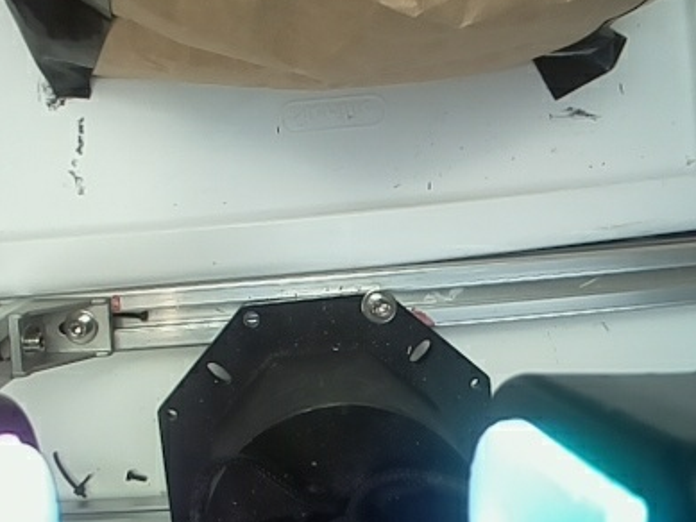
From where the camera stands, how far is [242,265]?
28.5cm

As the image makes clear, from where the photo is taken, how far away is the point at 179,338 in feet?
0.96

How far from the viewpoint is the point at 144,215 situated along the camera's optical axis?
276 millimetres

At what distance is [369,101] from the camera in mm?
283

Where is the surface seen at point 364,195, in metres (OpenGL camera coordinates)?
(0.008, 0.031, -0.287)

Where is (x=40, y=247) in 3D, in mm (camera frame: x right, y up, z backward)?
(-149, 6, -270)

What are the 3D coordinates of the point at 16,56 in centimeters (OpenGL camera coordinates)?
(-16.1, 10.1, -26.2)

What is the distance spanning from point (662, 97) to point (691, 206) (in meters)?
0.06

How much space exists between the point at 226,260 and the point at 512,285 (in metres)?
0.14

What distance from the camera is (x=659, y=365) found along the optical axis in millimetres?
334

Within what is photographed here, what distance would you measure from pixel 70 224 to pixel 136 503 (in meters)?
0.15

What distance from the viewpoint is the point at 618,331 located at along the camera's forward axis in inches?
12.93

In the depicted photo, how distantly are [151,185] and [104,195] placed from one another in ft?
0.08

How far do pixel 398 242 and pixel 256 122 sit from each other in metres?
0.09

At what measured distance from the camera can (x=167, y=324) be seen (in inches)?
11.44

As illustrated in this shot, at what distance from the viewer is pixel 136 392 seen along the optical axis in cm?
29.6

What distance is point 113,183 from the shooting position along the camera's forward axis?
27.3cm

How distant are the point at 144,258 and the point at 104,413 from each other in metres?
0.09
